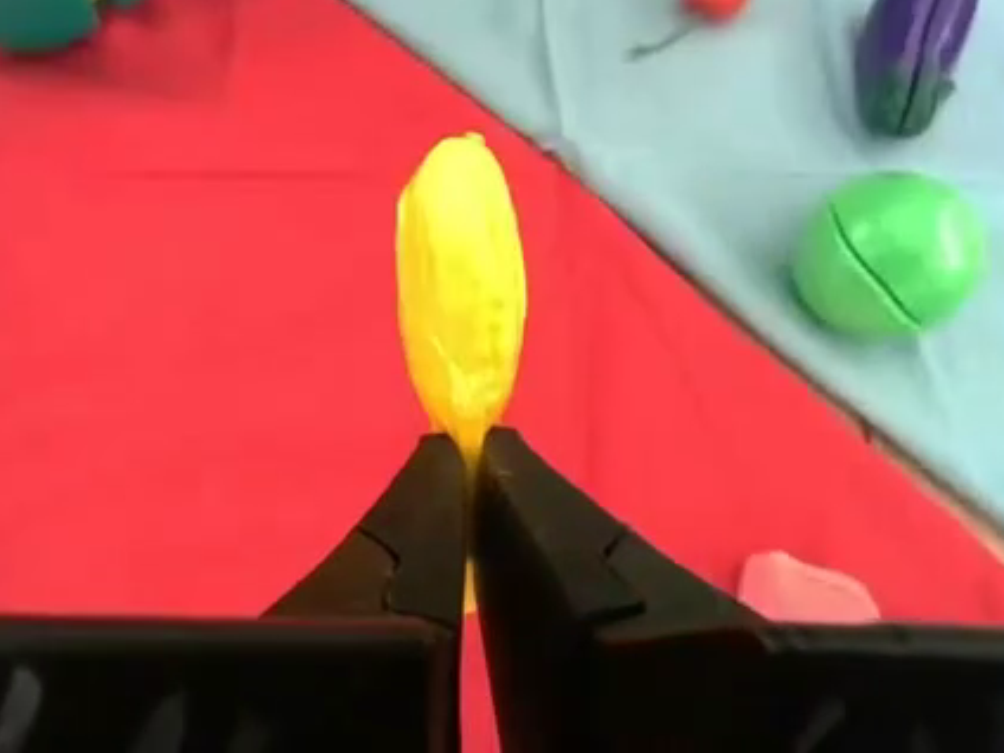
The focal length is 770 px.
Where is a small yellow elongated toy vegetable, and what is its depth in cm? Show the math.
Position in the image: (462, 275)
Opposite edges: (398, 302), (523, 297)
Apparent size = √((523 - 398)² + (302 - 297)²) = 125 px
Physical size ≈ 1.7 cm
Distance = focal length × physical size / apparent size = 770 × 1.7 / 125 = 10.5 cm
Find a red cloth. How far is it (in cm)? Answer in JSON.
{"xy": [124, 422], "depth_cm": 21.8}
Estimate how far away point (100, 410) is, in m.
0.219
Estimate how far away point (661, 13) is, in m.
0.299
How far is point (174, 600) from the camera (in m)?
0.197
